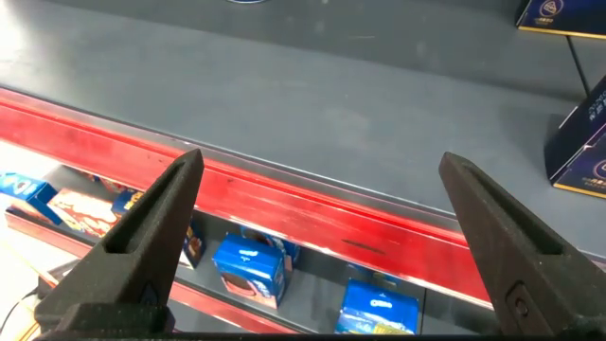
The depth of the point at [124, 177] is 222 mm.
